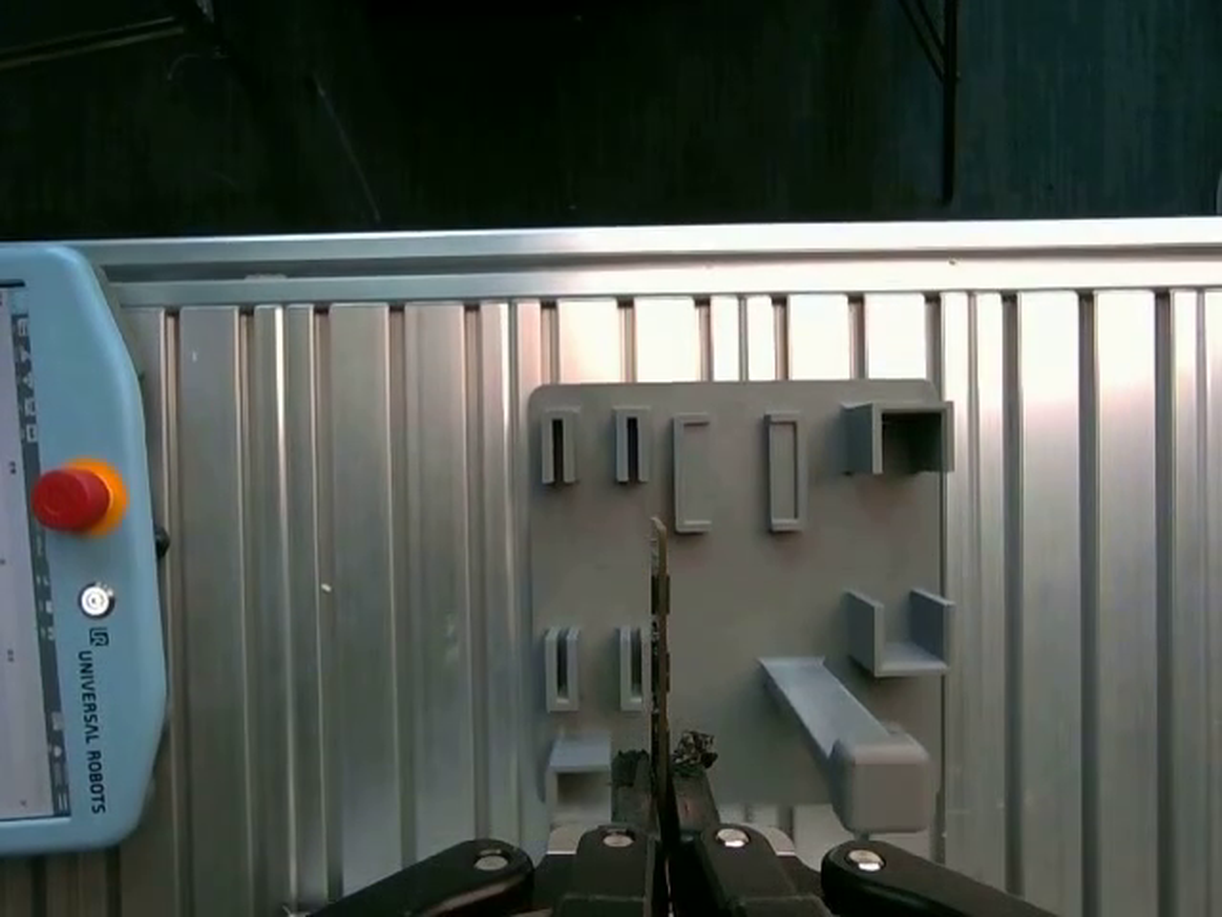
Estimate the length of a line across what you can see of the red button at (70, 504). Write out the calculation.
Actual size: about 2.8 cm
Opposite edges: (70, 469), (70, 530)
Apparent size = 530 - 469 = 61 px
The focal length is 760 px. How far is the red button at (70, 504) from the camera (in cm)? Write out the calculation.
Depth = focal length * actual size / apparent size = 760 * 2.8 / 61 = 34.9 cm
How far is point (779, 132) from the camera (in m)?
1.21
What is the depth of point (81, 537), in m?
0.36
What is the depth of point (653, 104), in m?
1.21
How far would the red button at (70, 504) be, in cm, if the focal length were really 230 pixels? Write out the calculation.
Depth = focal length * actual size / apparent size = 230 * 2.8 / 61 = 10.6 cm
